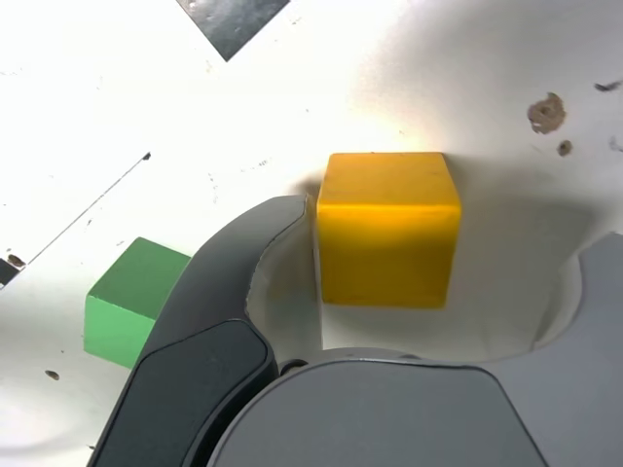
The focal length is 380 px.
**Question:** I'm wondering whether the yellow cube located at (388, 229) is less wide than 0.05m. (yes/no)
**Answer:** yes

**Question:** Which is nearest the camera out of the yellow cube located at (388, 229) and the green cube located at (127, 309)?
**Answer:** the yellow cube

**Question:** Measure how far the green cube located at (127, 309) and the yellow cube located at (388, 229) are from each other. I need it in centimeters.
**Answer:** Best guess: 10.6cm.

